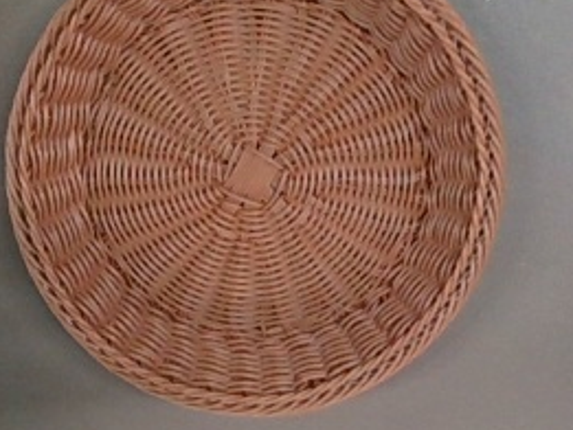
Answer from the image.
depth of the surface at <350, 27>: 0.531 m
viewer distance to the surface at <161, 163>: 0.549 m
viewer distance to the surface at <119, 380>: 0.582 m
